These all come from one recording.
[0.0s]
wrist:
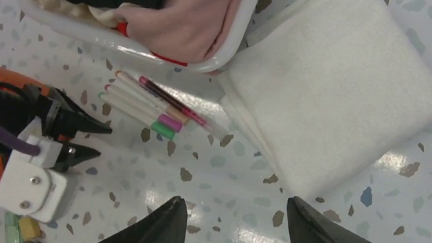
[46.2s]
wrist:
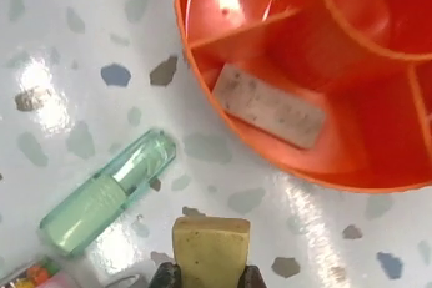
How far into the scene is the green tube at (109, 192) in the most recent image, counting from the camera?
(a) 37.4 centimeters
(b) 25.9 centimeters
b
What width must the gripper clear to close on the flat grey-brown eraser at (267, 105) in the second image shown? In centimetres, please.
2.0 centimeters.
